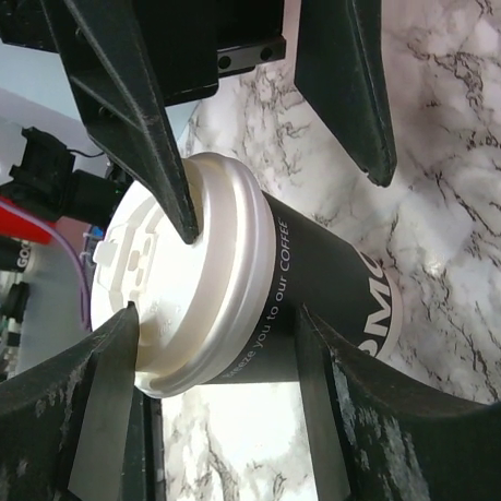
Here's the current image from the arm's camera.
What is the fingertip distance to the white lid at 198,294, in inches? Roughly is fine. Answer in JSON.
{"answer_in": 1}
